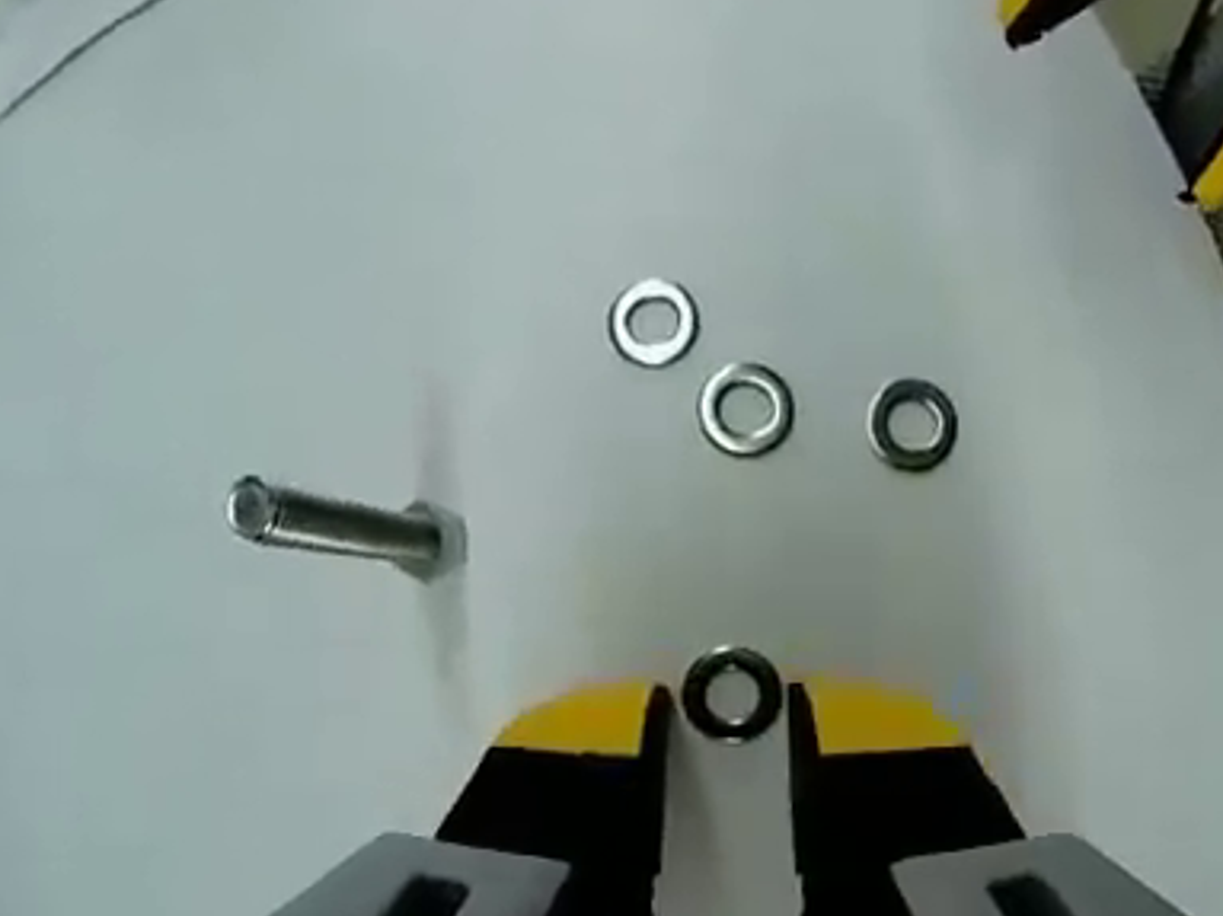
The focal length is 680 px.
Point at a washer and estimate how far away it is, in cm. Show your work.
Location: (745, 442)
Edge pixels: (700, 410), (793, 410)
Size in the image = 793 - 700 = 93 px
Physical size ≈ 1.9 cm
Distance = focal length × physical size / size in the image = 680 × 1.9 / 93 = 13.9 cm
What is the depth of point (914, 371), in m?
0.141
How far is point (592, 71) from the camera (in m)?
0.167
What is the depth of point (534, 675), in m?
0.125
